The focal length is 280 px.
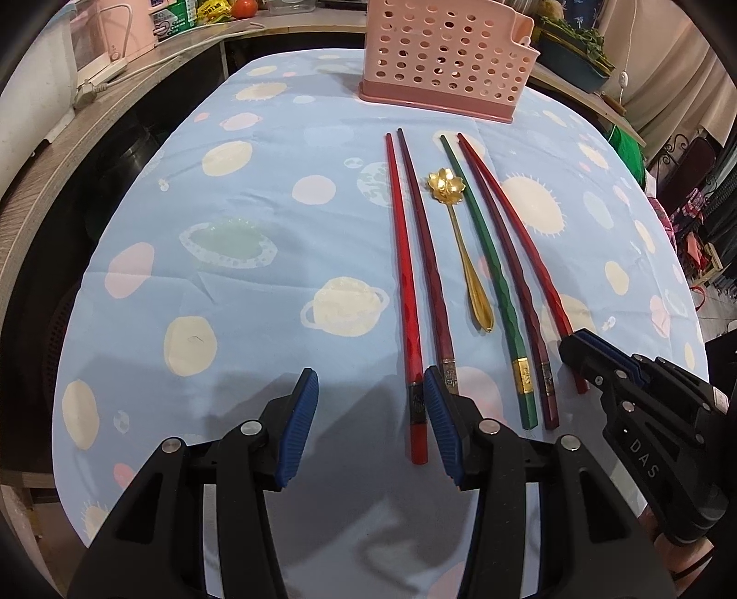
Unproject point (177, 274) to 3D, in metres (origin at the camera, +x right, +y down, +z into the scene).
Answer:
(-0.118, -0.015, 0.145)

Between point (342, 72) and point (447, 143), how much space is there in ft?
0.667

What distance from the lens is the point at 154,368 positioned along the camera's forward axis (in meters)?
0.120

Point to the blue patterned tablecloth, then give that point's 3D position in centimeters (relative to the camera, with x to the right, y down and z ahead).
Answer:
(230, 257), at (-8.3, -2.4, 15.3)

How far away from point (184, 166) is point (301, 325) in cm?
18.4

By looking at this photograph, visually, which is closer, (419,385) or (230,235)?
(419,385)

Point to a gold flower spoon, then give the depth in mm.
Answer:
(460, 239), 173 mm

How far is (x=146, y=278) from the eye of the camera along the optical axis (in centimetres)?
14.1

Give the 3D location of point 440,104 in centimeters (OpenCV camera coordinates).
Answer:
(7.6, -21.0, 24.7)

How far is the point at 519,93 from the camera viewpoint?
0.227 meters

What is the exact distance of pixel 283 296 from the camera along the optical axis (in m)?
0.146

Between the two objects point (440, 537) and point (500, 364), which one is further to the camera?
point (500, 364)

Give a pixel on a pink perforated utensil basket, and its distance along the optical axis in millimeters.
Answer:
(442, 60), 201 millimeters

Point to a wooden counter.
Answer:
[92, 120]

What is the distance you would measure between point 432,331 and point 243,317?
0.100 metres

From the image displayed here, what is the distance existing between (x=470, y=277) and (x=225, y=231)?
6.08 inches

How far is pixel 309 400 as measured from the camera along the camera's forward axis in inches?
4.27

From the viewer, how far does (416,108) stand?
248 mm

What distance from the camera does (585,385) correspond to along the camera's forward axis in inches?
5.29

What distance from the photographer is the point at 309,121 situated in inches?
8.64

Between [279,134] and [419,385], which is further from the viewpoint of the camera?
[279,134]
